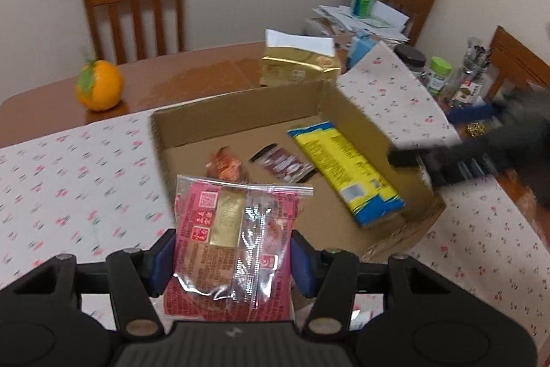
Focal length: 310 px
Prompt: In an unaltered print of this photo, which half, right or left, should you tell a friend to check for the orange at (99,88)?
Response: left

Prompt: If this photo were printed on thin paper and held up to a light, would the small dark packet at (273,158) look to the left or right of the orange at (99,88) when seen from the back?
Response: left

